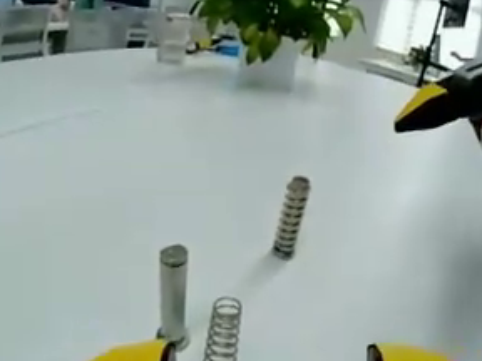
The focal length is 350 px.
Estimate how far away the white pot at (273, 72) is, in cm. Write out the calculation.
Real size ≈ 13.2 cm
Opposite edges: (240, 64), (297, 64)
Size in pixels = 297 − 240 = 57 px
Distance = focal length × real size / size in pixels = 350 × 13.2 / 57 = 81.1 cm
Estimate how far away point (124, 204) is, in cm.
26.4
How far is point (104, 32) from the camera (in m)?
2.531
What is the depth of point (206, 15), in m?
0.755
